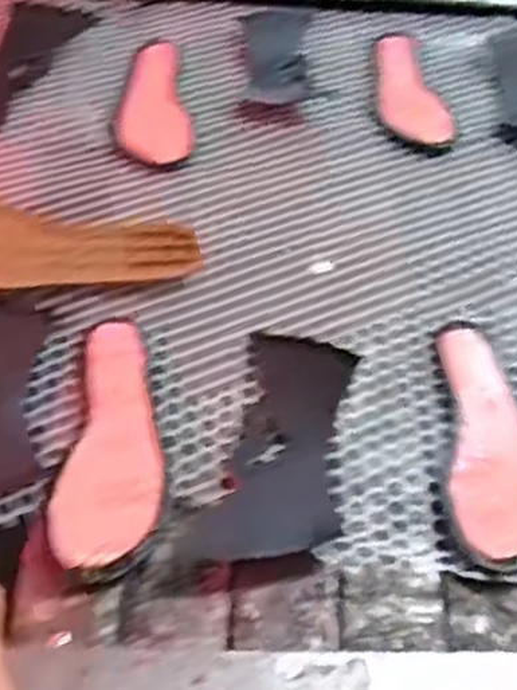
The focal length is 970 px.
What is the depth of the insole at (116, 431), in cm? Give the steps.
Endpoints: (129, 321), (70, 569)
True size ≈ 17.5 cm
Size in the image = √((129 − 70)² + (569 − 321)²) = 255 px
Distance = focal length × true size / size in the image = 970 × 17.5 / 255 = 66.6 cm
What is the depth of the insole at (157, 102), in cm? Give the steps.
Endpoints: (144, 45), (167, 166)
True size ≈ 12.3 cm
Size in the image = √((167 − 144)² + (166 − 45)²) = 123 px
Distance = focal length × true size / size in the image = 970 × 12.3 / 123 = 97.0 cm
